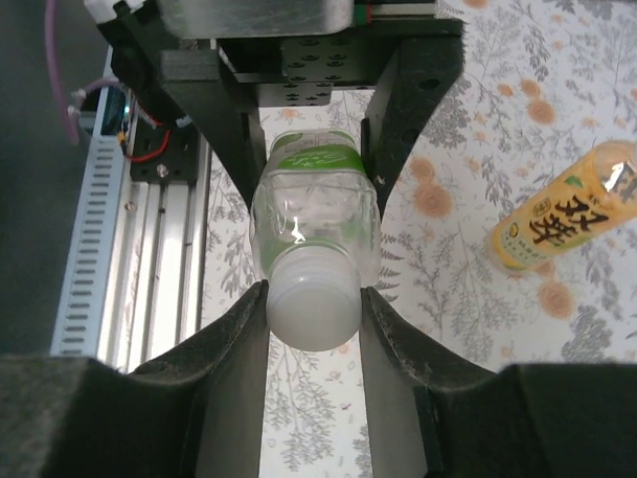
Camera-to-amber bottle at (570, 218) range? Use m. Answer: 0.334
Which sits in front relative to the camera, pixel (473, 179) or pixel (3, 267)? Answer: pixel (3, 267)
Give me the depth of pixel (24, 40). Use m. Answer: 0.506
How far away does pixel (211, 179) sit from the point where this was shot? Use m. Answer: 0.461
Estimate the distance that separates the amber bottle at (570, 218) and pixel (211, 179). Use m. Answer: 0.354
